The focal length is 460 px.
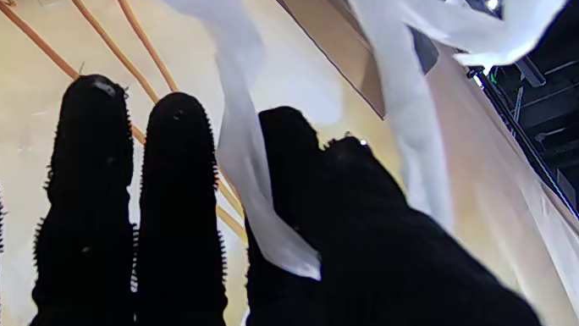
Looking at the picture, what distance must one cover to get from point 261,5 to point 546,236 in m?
0.658

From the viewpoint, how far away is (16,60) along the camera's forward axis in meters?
0.434

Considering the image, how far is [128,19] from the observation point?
0.558 meters

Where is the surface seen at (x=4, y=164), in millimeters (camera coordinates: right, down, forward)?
(-257, 3, 379)

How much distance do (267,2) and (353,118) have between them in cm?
22.2

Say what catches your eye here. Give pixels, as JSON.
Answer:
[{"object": "strip", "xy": [265, 204]}]

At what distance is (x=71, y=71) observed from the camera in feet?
1.577

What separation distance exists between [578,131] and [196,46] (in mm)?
2871

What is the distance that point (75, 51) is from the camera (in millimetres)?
495

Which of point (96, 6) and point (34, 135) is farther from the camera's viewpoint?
point (96, 6)

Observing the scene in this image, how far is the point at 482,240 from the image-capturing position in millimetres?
797

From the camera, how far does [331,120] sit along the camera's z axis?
2.269 ft

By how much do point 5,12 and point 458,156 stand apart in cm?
73.7

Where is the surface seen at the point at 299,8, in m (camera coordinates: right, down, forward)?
(0.014, -0.248, 0.742)

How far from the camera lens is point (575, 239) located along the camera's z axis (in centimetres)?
102.1

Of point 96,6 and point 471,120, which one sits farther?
point 471,120

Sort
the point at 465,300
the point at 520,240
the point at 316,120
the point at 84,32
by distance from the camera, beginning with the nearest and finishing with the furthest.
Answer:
the point at 465,300
the point at 84,32
the point at 316,120
the point at 520,240

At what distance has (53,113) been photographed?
44.2cm
